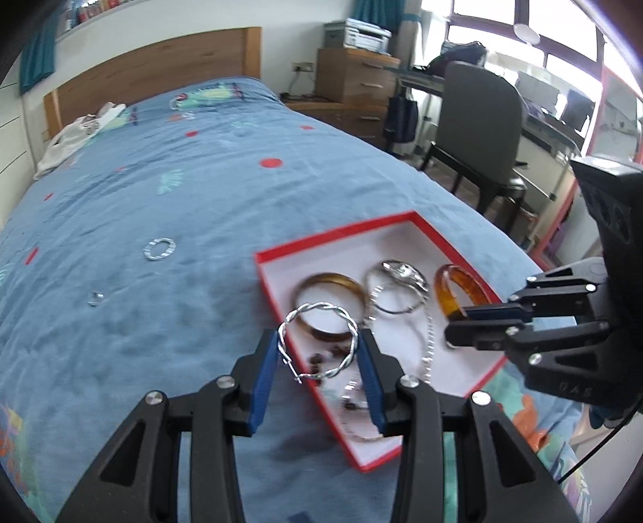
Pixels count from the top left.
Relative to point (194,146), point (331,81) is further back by 0.855 metres.
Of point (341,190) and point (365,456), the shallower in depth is point (365,456).
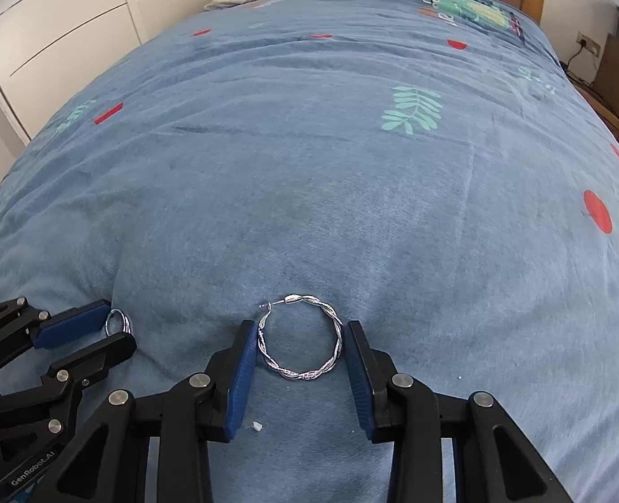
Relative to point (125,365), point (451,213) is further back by 0.036 metres.
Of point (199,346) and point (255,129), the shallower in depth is point (199,346).
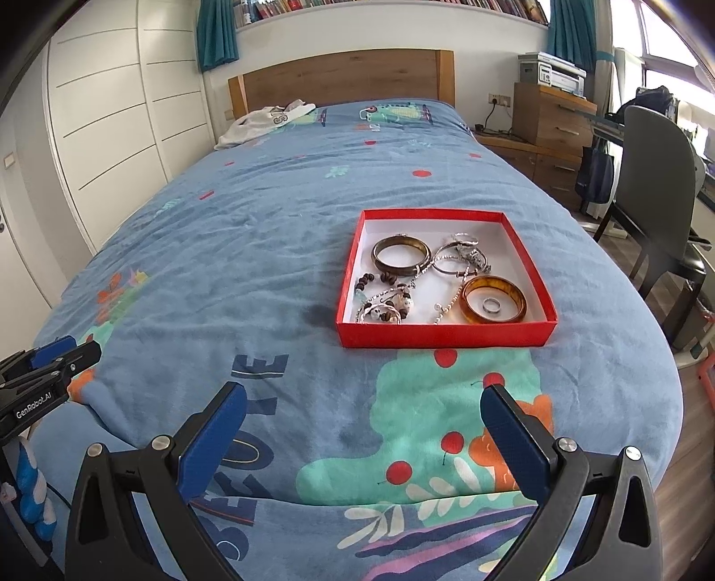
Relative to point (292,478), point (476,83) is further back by 1.139 metres.
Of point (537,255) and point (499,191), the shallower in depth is point (537,255).
